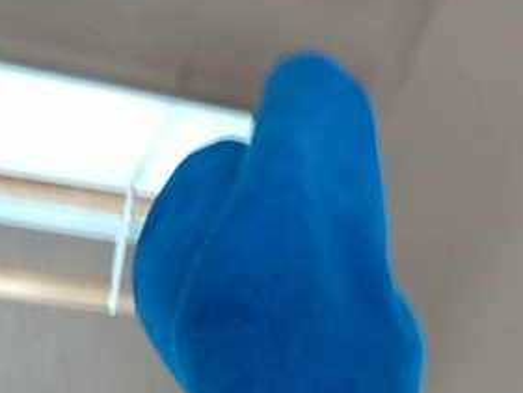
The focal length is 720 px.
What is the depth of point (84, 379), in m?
0.57
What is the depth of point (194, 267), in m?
0.15
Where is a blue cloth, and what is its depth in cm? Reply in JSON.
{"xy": [276, 313], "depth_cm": 14.4}
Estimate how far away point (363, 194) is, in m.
0.18
